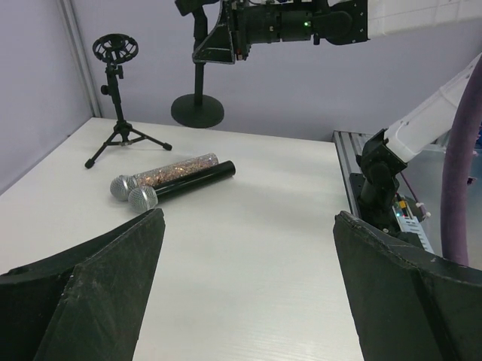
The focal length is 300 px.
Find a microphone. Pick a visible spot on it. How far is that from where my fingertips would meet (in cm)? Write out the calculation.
Where the fingertips would meet: pixel (246, 218), depth ≈ 14.9 cm
Microphone: pixel (144, 198), depth ≈ 53.6 cm
Ahead = object depth − fingertip depth = 53.6 − 14.9 = 38.7 cm
Right of the fingertips ≈ -18.3 cm
Down from the fingertips ≈ 1.4 cm
Straight-line distance = √(ahead² + right² + down²) = √(38.7² + (-18.3)² + 1.4²) = 42.8 cm
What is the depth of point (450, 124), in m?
0.453
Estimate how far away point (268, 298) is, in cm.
43.7
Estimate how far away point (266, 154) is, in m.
0.746
